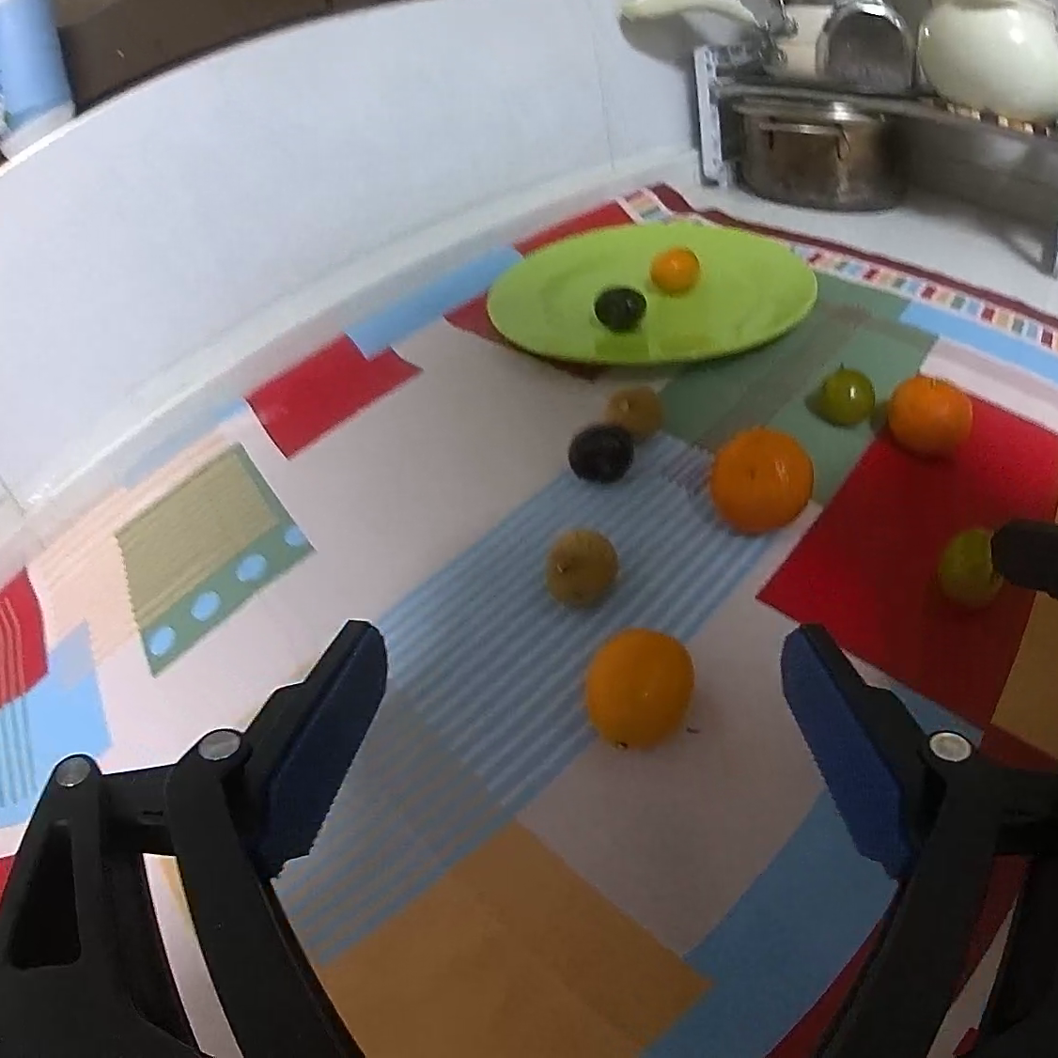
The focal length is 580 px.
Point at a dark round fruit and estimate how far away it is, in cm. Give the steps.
Position in the image: (602, 449)
Endpoints: (568, 453), (632, 453)
Size in the image = 632 − 568 = 64 px
Actual size ≈ 2.8 cm
Distance from the camera = focal length × actual size / size in the image = 580 × 2.8 / 64 = 25.4 cm
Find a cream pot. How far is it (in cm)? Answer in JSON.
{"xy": [994, 58], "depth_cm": 29.1}
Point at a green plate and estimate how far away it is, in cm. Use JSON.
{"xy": [754, 287], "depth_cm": 36.7}
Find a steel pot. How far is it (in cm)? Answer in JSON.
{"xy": [822, 152], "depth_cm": 46.1}
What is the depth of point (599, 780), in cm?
16.1
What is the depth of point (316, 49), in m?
0.28
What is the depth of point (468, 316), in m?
0.41
